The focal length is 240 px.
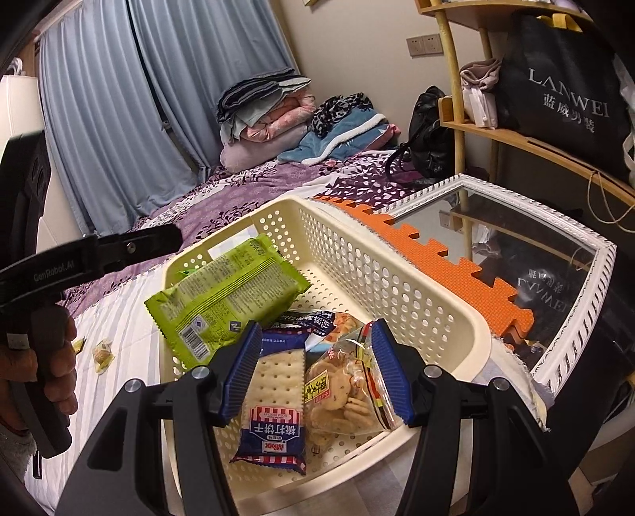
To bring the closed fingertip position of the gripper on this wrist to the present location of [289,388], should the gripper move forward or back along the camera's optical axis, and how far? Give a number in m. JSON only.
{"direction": "forward", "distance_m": 0.034}

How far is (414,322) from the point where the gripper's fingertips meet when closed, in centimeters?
8.2

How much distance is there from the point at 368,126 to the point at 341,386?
46.24 inches

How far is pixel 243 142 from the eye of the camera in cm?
122.9

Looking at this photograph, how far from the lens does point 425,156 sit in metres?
0.664

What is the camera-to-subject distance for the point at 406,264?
0.158 m

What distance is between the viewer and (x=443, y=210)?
0.404 meters

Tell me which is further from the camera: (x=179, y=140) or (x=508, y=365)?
(x=179, y=140)

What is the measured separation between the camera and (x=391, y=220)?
1.302ft

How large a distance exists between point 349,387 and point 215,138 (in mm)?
1737

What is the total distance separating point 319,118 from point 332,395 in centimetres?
124.4

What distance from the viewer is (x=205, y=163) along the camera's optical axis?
4.572 feet

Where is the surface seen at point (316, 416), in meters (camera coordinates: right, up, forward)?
(0.000, -0.107, 0.145)

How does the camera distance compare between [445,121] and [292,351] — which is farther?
[445,121]

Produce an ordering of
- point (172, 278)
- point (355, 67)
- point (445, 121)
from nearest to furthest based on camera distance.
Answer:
point (172, 278) < point (445, 121) < point (355, 67)

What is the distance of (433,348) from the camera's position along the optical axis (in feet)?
0.515

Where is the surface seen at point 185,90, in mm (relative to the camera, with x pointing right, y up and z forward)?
(-844, 1101, 1116)

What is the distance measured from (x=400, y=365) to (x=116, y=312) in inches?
24.89

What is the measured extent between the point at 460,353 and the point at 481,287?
15.8 cm

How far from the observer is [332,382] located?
146 millimetres

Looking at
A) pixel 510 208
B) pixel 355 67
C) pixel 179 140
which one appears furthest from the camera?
pixel 179 140

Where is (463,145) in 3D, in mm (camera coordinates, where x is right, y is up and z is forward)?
(365, 290, 477)

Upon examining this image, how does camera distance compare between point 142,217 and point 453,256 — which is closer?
point 453,256

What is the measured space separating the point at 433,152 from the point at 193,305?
2.452 ft

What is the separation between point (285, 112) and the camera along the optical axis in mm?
1182

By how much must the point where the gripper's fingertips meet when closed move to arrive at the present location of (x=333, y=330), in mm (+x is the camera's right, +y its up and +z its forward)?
(13, -24, 79)

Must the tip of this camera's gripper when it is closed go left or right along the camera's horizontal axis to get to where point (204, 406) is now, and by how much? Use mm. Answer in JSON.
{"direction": "left", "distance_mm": 35}
